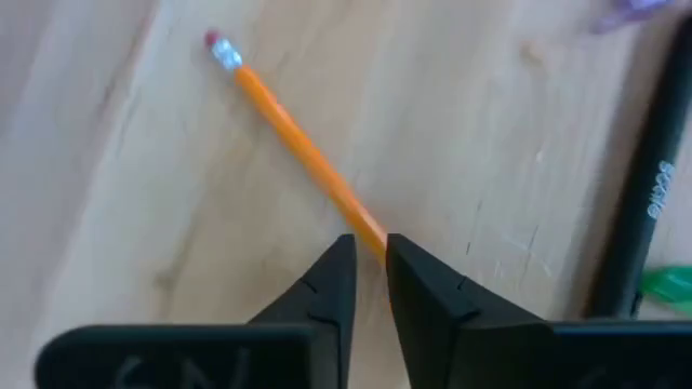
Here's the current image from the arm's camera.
| fingertip plane to the orange pencil located at (292, 136) | 1.0 in. |
| jaw alignment to the dark pen located at (647, 205) | 3.3 in right; 0.6 in up. |
| the orange pencil located at (292, 136) sideways distance from gripper | 1.1 in left. |
